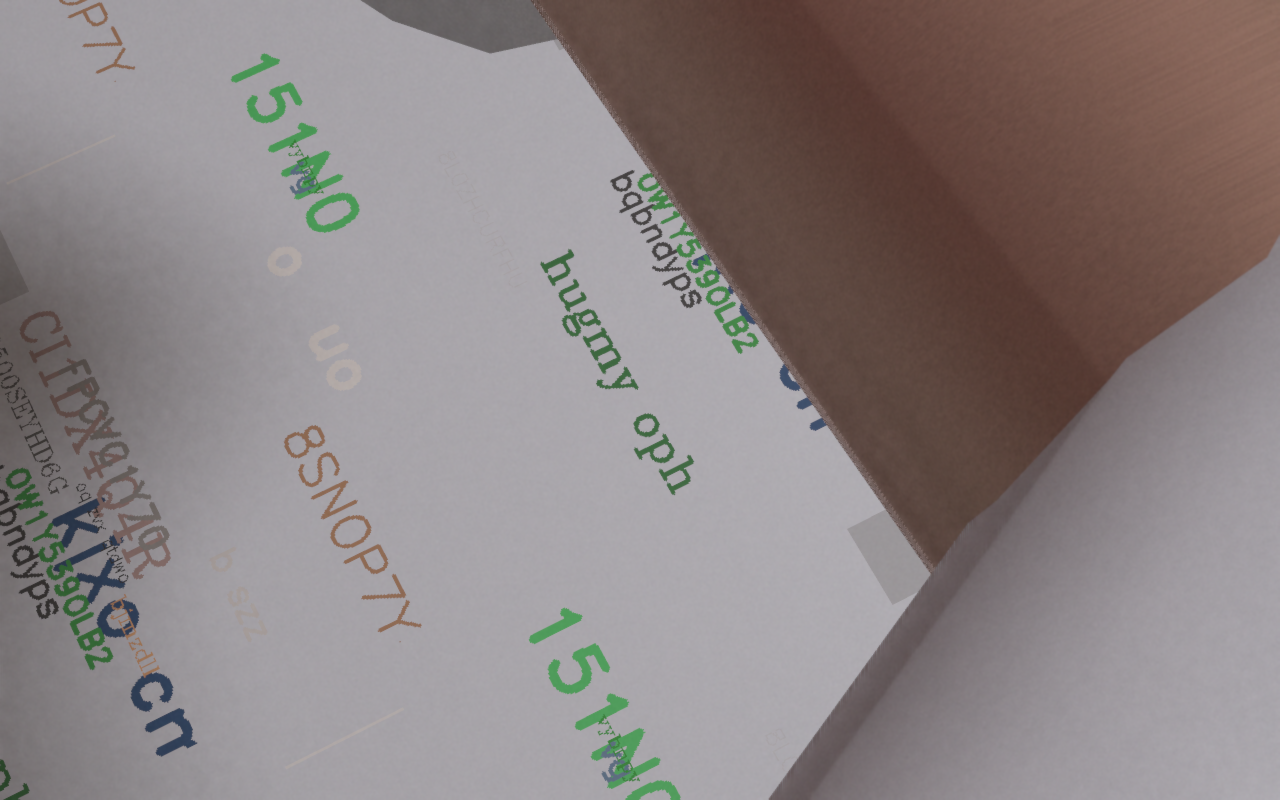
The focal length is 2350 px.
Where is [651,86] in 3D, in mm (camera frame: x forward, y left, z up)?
(256, -1, 34)

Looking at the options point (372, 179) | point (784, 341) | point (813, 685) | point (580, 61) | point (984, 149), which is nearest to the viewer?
point (984, 149)

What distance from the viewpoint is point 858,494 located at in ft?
1.819

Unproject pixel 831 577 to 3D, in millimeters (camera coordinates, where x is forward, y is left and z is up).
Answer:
(546, -45, -41)

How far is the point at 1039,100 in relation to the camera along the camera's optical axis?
0.215 metres

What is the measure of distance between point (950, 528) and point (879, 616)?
1.061 feet

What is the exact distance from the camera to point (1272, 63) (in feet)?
0.692

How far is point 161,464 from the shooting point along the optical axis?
22.01 inches

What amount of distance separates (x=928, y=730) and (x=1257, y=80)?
0.069m

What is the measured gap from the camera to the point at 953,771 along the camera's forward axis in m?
0.177

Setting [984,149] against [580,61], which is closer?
[984,149]

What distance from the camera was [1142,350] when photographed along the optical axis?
0.201 metres

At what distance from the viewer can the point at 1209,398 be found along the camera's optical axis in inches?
7.46

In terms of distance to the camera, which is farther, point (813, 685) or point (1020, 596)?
point (813, 685)

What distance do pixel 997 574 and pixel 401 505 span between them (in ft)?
1.222

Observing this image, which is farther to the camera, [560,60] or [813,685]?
[560,60]

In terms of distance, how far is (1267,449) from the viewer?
0.591 feet

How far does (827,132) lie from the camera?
0.230 metres

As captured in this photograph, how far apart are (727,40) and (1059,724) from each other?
95 millimetres

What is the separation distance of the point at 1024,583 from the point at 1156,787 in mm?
26

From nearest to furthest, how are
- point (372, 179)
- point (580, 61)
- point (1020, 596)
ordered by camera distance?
point (1020, 596) → point (580, 61) → point (372, 179)

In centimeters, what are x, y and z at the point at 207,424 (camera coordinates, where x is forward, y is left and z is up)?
(56.3, 10.4, -0.6)
